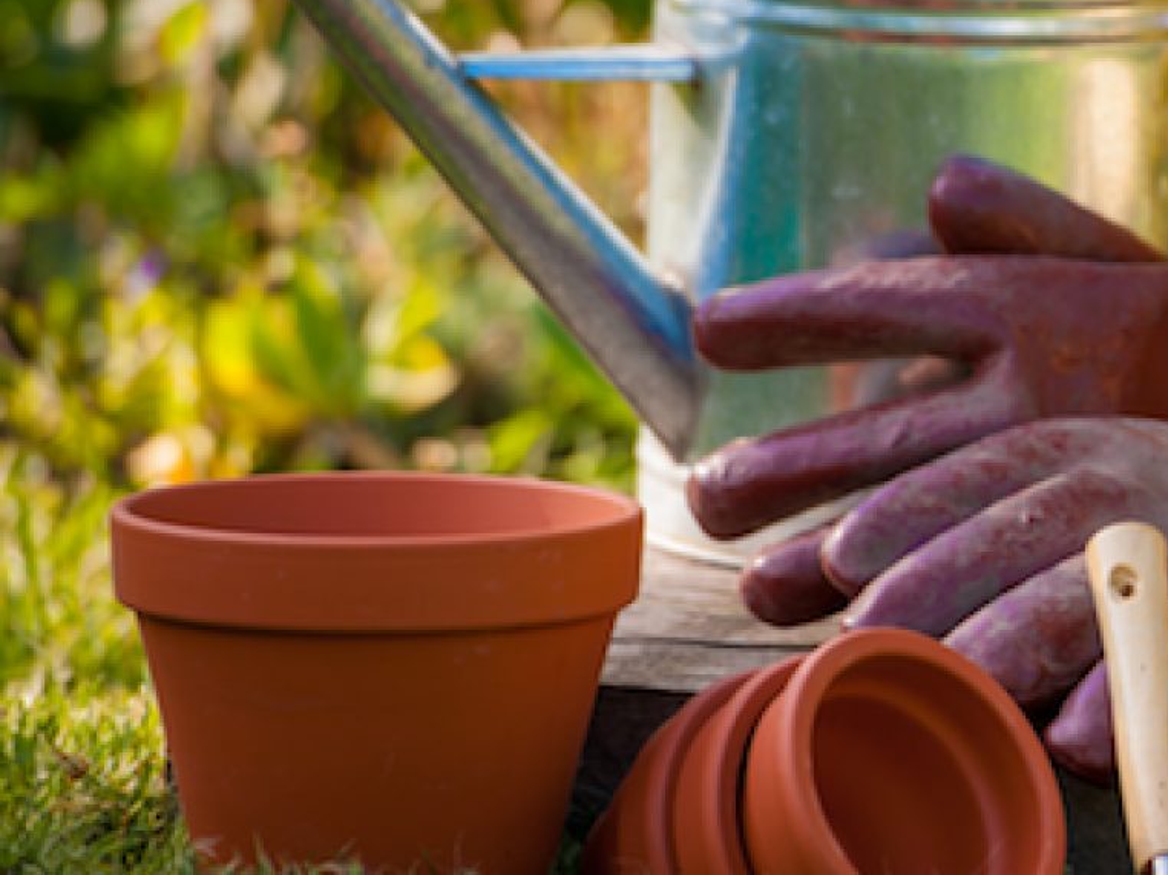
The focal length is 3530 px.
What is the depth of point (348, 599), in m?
0.934
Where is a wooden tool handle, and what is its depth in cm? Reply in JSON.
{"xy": [1147, 691], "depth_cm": 95.9}
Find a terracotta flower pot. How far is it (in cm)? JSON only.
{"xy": [377, 658], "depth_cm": 94.4}
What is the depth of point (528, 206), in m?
1.157
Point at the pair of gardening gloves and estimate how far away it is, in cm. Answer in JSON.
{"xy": [1098, 449], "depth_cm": 108.7}
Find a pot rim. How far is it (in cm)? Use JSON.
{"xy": [377, 561], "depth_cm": 93.3}
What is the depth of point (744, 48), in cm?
118.1
